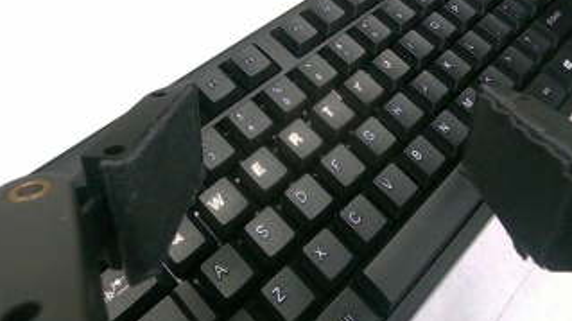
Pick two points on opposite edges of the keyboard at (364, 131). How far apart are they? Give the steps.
Physical size ≈ 12.7 cm
Edges: (244, 38), (483, 224)
Apparent size = sqrt((483 - 244)^2 + (224 - 38)^2) = 303 px
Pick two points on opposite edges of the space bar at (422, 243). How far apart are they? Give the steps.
Physical size ≈ 1.5 cm
Edges: (404, 226), (436, 255)
Apparent size = sqrt((436 - 404)^2 + (255 - 226)^2) = 43 px
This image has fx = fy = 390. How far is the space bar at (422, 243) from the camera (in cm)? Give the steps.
Distance from the camera = focal length * physical size / apparent size = 390 * 1.5 / 43 = 13.6 cm
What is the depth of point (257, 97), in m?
0.16
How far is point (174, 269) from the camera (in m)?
0.13
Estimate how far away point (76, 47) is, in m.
0.18
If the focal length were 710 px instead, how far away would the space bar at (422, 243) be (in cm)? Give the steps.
Distance from the camera = focal length * physical size / apparent size = 710 * 1.5 / 43 = 24.8 cm
